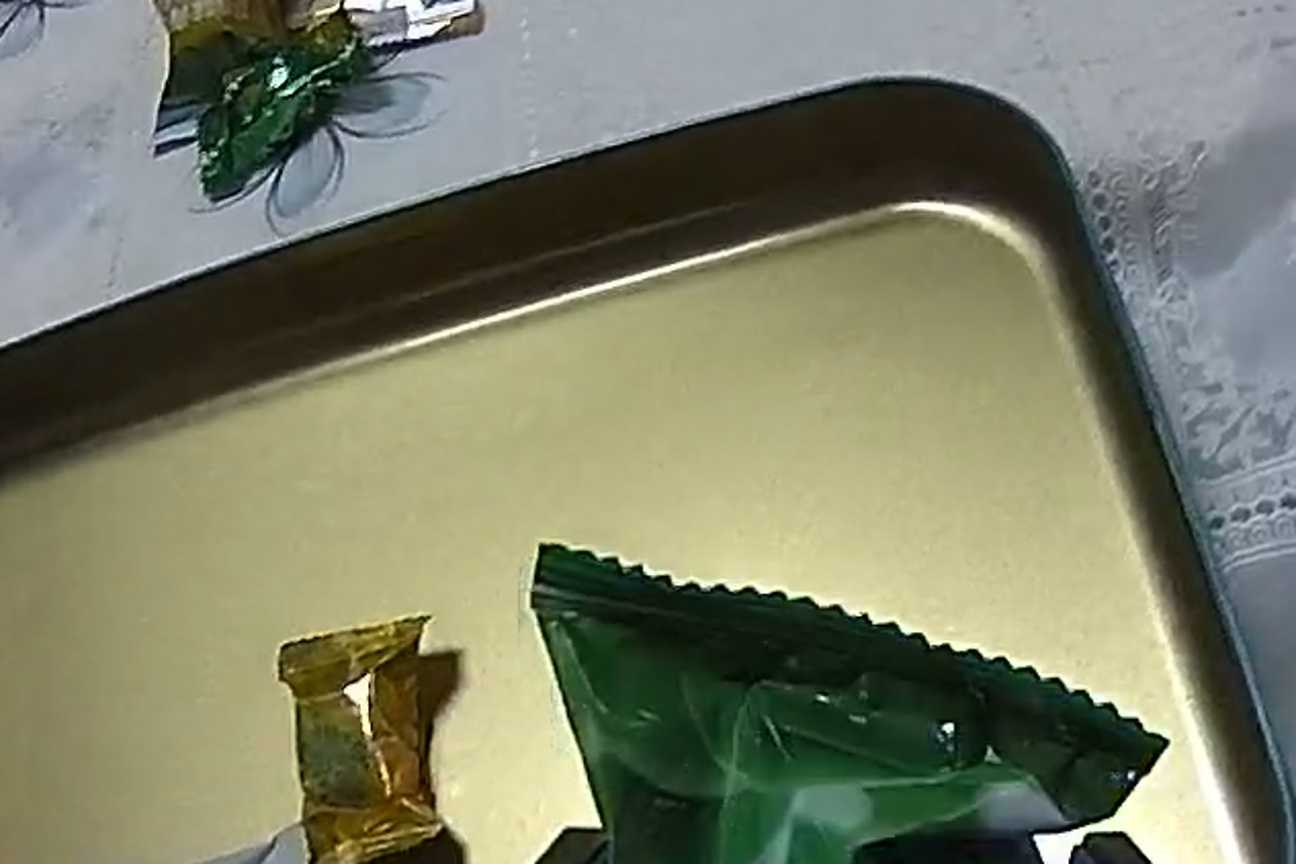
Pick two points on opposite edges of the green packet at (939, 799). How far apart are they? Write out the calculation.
True span: about 5.1 cm
Opposite edges: (601, 829), (1140, 782)
Span in pixels = sqrt((1140 - 601)^2 + (829 - 782)^2) = 541 px
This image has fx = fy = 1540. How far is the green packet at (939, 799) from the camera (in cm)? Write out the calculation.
Distance = focal length * true span / span in pixels = 1540 * 5.1 / 541 = 14.5 cm
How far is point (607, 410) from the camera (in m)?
0.319
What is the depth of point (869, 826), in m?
0.140
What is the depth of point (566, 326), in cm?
33.2
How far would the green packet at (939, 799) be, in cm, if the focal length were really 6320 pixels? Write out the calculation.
Distance = focal length * true span / span in pixels = 6320 * 5.1 / 541 = 59.6 cm
